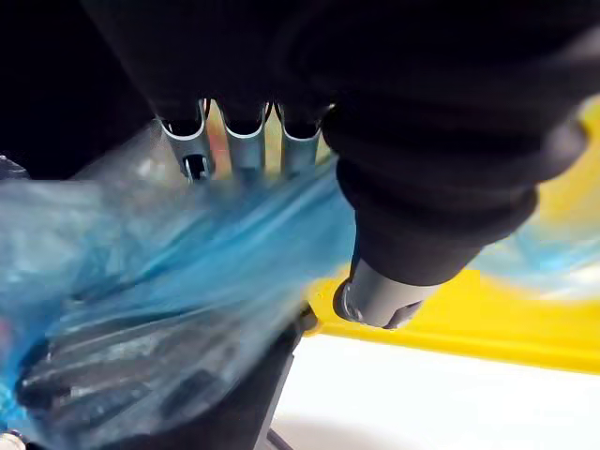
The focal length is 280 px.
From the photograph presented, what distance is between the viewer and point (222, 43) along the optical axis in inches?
2.62

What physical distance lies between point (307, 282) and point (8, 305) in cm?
13.2

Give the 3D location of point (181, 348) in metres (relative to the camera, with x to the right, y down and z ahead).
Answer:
(-0.062, 0.057, 0.140)

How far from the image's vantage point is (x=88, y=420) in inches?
4.99

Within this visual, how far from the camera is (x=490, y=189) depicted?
6.9 cm

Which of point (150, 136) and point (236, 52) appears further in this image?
point (150, 136)

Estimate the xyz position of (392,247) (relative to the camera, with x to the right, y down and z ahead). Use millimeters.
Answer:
(22, 4, 72)

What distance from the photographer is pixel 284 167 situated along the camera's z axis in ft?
0.39

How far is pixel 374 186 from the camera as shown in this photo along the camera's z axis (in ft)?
0.25

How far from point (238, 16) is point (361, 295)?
87 millimetres

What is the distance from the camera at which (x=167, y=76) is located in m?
0.07

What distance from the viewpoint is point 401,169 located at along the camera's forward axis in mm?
67

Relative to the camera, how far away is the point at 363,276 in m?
0.09

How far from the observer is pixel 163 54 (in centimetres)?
7.3

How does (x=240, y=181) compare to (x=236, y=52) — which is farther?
(x=240, y=181)

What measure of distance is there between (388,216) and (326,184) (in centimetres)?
5.5

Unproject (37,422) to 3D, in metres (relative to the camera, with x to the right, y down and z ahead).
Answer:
(-0.120, 0.084, 0.123)

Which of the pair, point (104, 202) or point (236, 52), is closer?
point (236, 52)

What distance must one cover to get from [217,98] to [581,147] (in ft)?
0.31

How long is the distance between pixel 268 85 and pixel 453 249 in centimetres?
5.7

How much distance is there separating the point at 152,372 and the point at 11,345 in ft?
0.20
